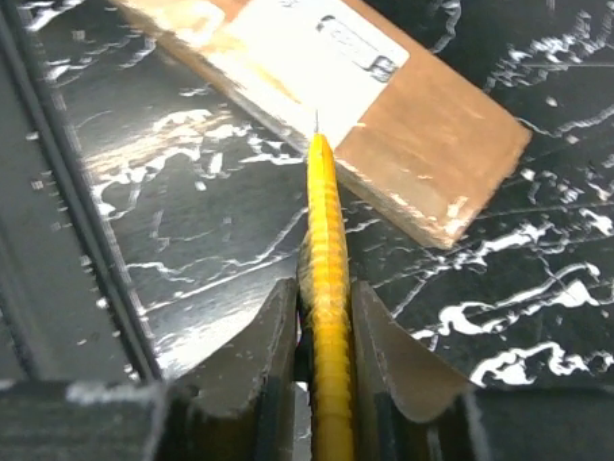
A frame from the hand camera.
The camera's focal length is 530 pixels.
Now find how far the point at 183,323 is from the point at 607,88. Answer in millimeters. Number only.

307

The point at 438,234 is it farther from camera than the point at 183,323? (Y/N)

N

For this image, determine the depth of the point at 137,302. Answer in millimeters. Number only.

335

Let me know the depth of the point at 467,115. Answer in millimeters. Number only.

257

